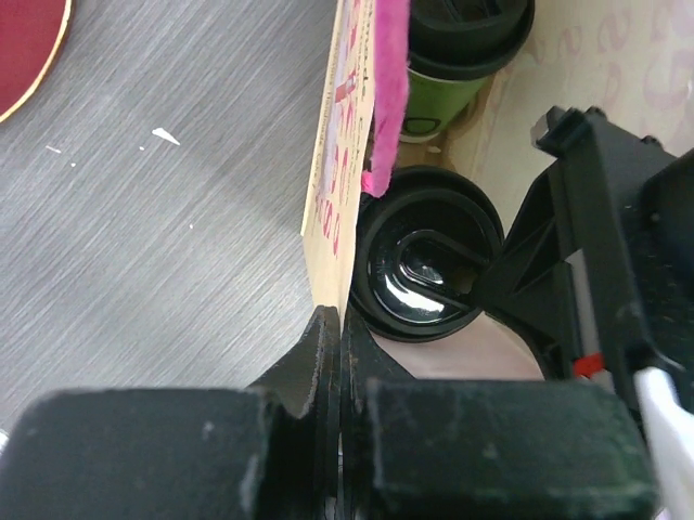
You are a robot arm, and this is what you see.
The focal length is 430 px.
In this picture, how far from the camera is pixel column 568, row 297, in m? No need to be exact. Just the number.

0.10

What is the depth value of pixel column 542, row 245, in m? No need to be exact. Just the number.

0.15

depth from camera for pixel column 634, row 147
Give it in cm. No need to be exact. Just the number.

11

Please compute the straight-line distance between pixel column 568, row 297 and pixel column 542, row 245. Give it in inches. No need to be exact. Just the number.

2

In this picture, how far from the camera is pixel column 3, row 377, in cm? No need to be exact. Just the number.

38

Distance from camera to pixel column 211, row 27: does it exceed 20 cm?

yep

